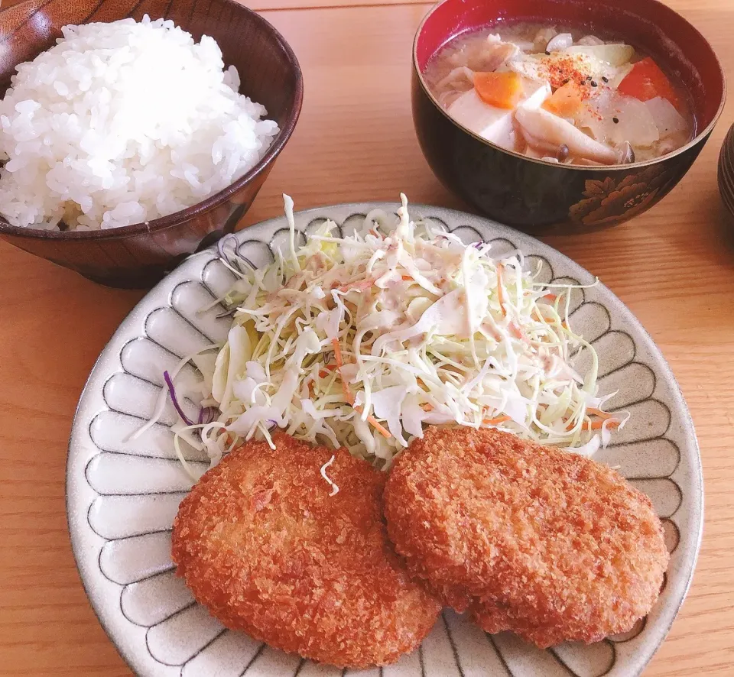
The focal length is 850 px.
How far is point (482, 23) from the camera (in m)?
0.38
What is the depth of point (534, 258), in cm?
33.7
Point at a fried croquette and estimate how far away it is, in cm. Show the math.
Location: (524, 536)
Opposite edges: (389, 478), (657, 591)
Size in the image = sqrt((657 - 389)**2 + (591 - 478)**2) = 291 px
Real size ~ 9.1 cm
Distance = focal length * real size / size in the image = 850 * 9.1 / 291 = 26.6 cm
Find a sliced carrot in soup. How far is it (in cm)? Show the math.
Location: (647, 82)
Opposite edges: (627, 76), (677, 95)
Size in the image = sqrt((677 - 627)**2 + (95 - 76)**2) = 53 px
Real size ~ 2.3 cm
Distance = focal length * real size / size in the image = 850 * 2.3 / 53 = 36.9 cm
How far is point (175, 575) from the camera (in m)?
0.27
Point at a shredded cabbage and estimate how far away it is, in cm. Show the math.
Location: (397, 344)
Opposite edges: (229, 335), (596, 357)
Size in the image = sqrt((596 - 229)**2 + (357 - 335)**2) = 368 px
Real size ~ 13.5 cm
Distance = focal length * real size / size in the image = 850 * 13.5 / 368 = 31.2 cm
